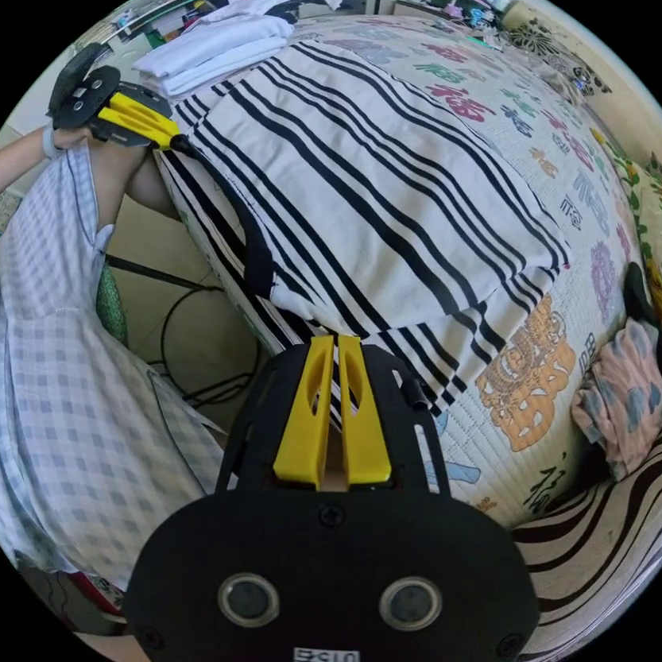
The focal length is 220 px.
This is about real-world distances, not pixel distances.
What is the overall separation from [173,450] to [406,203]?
11.24 inches

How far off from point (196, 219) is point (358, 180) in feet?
0.64

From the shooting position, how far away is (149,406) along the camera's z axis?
0.14 metres

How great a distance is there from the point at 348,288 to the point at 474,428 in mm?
188

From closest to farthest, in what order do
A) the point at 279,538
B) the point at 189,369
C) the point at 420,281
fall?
1. the point at 279,538
2. the point at 420,281
3. the point at 189,369

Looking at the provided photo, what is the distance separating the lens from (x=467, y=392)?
190 millimetres

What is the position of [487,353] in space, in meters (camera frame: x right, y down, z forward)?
(0.154, 0.020, 0.185)

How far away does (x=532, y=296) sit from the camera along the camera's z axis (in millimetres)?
191

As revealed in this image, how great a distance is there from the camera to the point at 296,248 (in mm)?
191

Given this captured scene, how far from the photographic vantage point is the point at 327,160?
0.19 meters

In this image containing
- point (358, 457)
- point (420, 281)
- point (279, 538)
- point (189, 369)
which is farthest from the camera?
point (189, 369)

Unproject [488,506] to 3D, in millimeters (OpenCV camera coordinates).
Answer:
(200, 219, 180)

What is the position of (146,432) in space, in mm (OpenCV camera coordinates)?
(-135, 71, 118)

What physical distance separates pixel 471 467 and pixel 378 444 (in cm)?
21.3

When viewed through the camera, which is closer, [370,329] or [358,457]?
[358,457]

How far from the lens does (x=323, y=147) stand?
7.42 inches

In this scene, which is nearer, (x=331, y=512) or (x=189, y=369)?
(x=331, y=512)

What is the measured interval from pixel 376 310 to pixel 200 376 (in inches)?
35.43

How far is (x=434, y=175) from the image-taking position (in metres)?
0.18

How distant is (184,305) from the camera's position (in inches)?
33.21

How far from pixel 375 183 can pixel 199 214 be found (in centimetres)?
20.3

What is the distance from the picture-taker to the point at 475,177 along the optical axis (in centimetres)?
17.9

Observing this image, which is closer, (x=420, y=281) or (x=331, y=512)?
(x=331, y=512)
